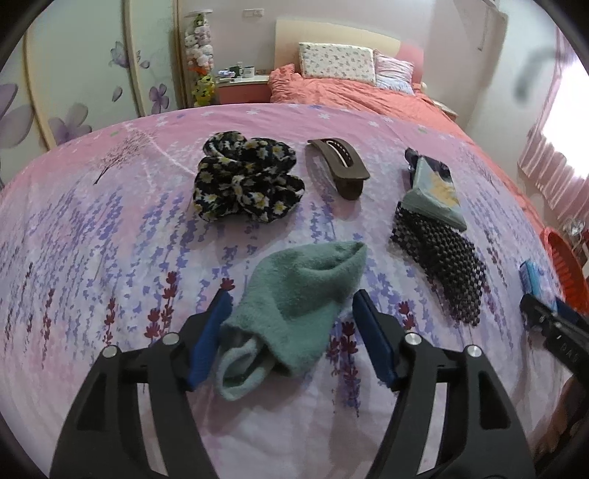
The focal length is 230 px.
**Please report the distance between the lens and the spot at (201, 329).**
7.5cm

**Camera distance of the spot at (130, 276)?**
12.5cm

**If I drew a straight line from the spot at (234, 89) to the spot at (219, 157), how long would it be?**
181.0cm

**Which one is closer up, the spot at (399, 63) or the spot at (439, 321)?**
The spot at (439, 321)

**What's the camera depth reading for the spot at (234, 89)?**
147.2cm

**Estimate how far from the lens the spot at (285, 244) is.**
15.1cm

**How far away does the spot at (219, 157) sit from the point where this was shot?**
14.0cm

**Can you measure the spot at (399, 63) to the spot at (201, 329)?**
243.1cm

